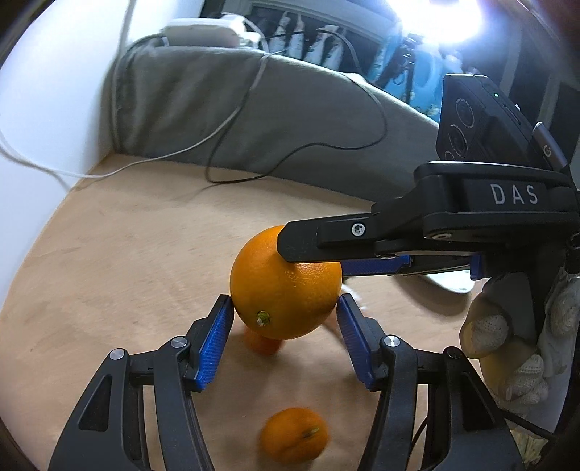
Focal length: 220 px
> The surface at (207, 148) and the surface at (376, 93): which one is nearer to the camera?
the surface at (376, 93)
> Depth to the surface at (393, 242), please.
approximately 7.0 centimeters
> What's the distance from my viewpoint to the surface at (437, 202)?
approximately 4.6 centimeters
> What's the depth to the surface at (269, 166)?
approximately 33.6 centimeters
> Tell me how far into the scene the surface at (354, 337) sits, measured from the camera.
approximately 8.5 centimeters
